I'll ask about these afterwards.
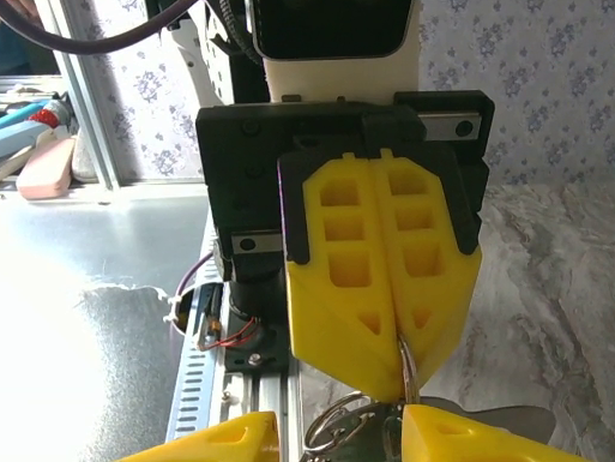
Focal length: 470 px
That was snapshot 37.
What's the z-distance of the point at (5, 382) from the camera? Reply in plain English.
It's 50.5cm away.
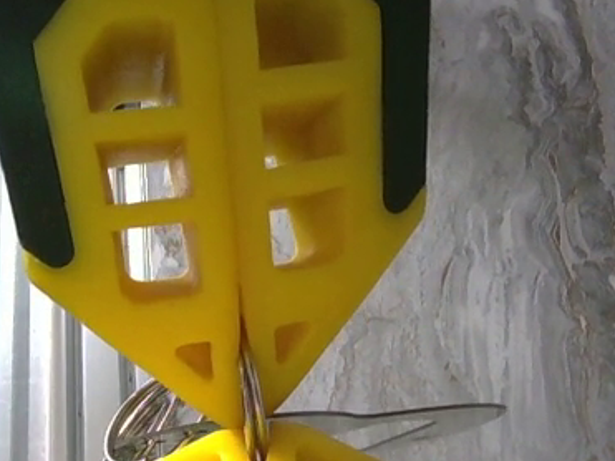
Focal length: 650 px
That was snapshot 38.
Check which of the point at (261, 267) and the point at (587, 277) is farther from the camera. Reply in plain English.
The point at (587, 277) sits farther back.
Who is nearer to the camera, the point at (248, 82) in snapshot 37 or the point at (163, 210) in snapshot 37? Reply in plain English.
The point at (248, 82) in snapshot 37 is nearer.
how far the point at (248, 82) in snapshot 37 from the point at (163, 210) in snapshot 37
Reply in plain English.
They're about 52.9cm apart.
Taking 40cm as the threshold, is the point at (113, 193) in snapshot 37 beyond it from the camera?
Yes
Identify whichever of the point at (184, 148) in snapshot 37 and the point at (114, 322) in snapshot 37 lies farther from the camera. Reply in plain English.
The point at (184, 148) in snapshot 37 is farther.
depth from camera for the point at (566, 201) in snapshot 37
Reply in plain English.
75.3cm, roughly.
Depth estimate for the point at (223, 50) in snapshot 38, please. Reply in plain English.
Its depth is about 7.1cm.
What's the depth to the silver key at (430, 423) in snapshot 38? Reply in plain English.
Depth: 37.4cm.
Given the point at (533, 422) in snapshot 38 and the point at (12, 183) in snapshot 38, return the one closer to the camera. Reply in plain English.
That would be the point at (12, 183) in snapshot 38.
